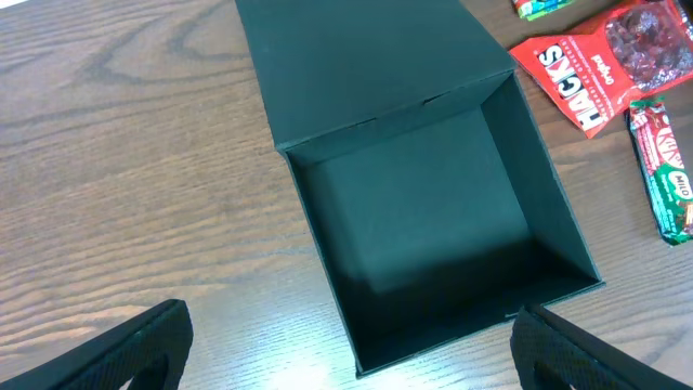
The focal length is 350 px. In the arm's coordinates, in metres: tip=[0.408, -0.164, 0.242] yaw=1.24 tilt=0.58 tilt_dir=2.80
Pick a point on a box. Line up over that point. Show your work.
Box: at (409, 144)
Where the gripper would land: (346, 260)
Error right in the image: about 0.063 m
Error up in the image: about 0.115 m
Image right, in the arm's axes = (cos(yaw), sin(yaw)) = (cos(1.24), sin(1.24)) = (0.325, 0.946)
Image up, in the arm's axes = (-sin(yaw), cos(yaw)) = (-0.946, 0.325)
Move = error right * image right + error up * image up = 0.063 * (0.325, 0.946) + 0.115 * (-0.946, 0.325) = (-0.088, 0.097) m
Target = tip + move = (0.408, -0.164) + (-0.088, 0.097) = (0.320, -0.067) m
Distance to move = sqrt((-0.088)^2 + 0.097^2) = 0.131 m
Lined up before moving (within 0.02 m)? 0.131 >= 0.02, so no
